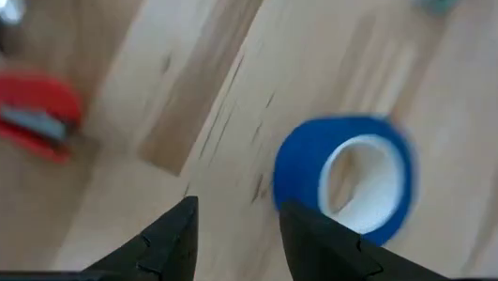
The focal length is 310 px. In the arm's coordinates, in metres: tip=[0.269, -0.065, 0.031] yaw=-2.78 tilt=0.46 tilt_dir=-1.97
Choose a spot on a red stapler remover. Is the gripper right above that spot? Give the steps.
Red stapler remover: pixel (16, 111)
Where the gripper would land: (211, 203)
Gap right in the picture: about -0.075 m
Gap up in the picture: about 0.037 m
Picture right, in the arm's axes = (cos(yaw), sin(yaw)) = (cos(-2.78), sin(-2.78)) = (-0.935, -0.354)
Picture up, in the arm's axes = (-sin(yaw), cos(yaw)) = (0.354, -0.935)
Move = gap right * picture right + gap up * picture up = -0.075 * (-0.935, -0.354) + 0.037 * (0.354, -0.935) = (0.083, -0.008) m
Target = tip + move = (0.269, -0.065) + (0.083, -0.008) = (0.352, -0.073) m
Distance to move = sqrt(0.083^2 + (-0.008)^2) = 0.083 m
Lined up (within 0.02 m)? 0.083 >= 0.02, so no
